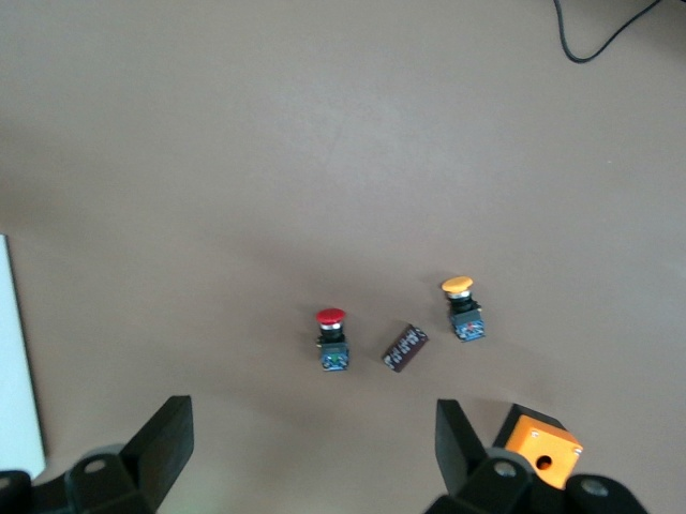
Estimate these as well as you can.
Camera distance of the surface at (x=266, y=197) in millimeters?
approximately 544 mm
i need the depth for the surface at (x=669, y=481)
Give it in millimeters.
approximately 586 mm
Please compute the straight-line distance between the surface at (x=192, y=51) and the surface at (x=331, y=89). Give it in millimeters.
approximately 182 mm
How far does the surface at (x=192, y=51) lie from the point of view of this shot in millimeters?
approximately 519 mm
How far does the camera sit from the surface at (x=91, y=208) in millimeters?
approximately 554 mm
